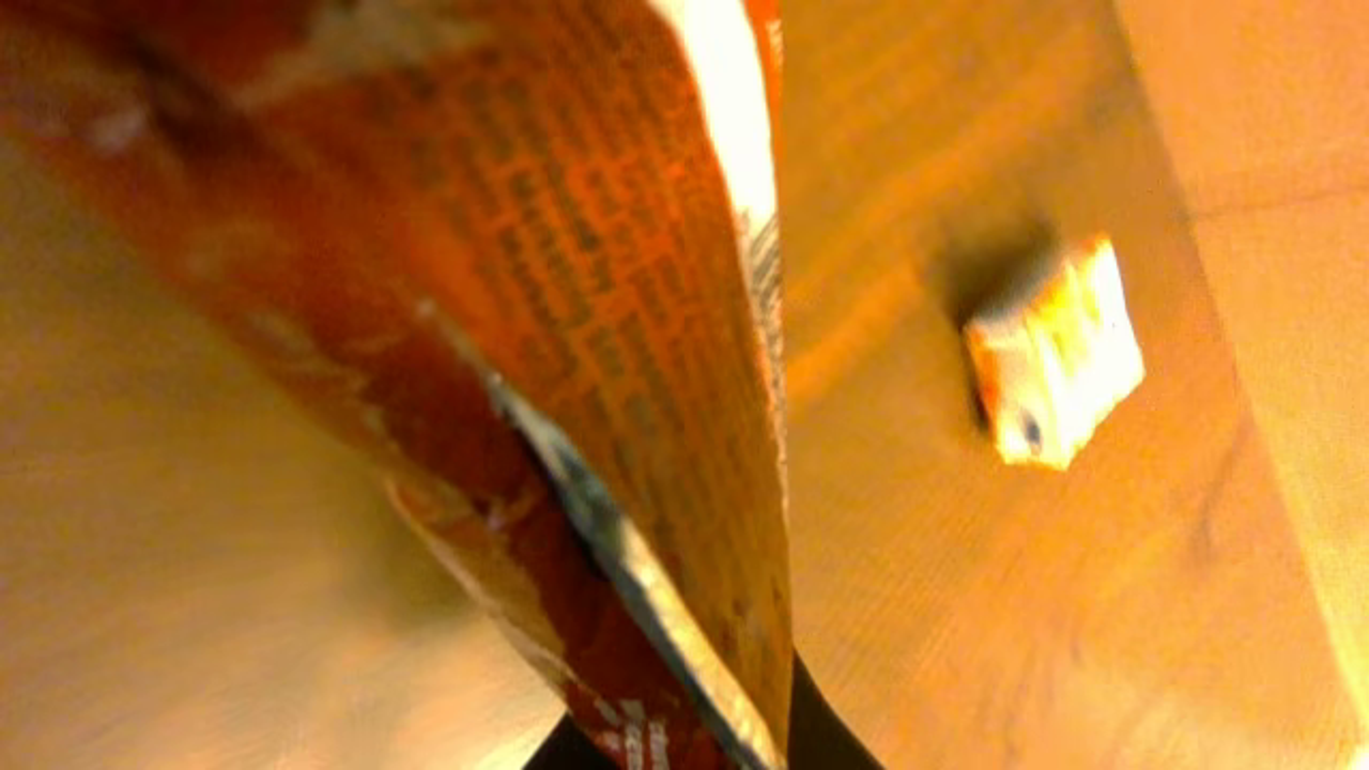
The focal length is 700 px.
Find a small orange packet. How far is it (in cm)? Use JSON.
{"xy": [1051, 351], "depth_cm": 23.7}
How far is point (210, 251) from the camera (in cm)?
13.8
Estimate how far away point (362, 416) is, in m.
0.149
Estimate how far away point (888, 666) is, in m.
0.237
